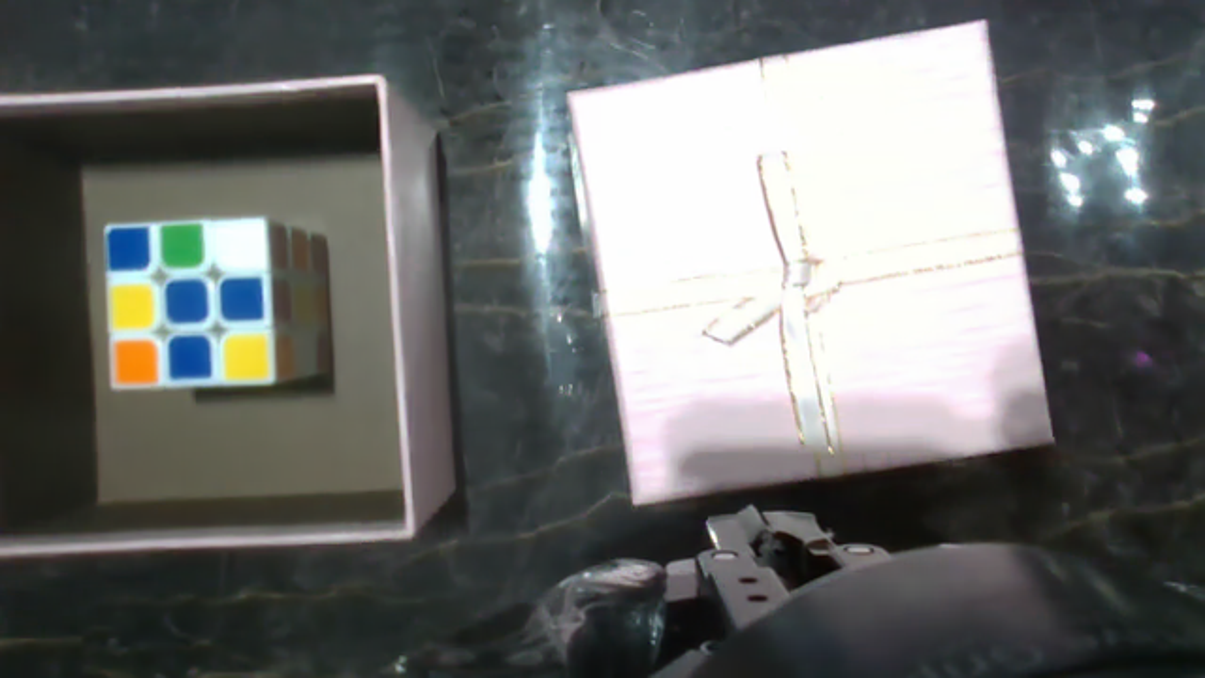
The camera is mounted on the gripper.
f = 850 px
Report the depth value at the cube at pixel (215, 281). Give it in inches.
11.2 in
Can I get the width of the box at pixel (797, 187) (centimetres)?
15.1 cm
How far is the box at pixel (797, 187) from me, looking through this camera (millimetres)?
303 mm
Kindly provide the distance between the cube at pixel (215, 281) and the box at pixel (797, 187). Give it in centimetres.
20.2 cm
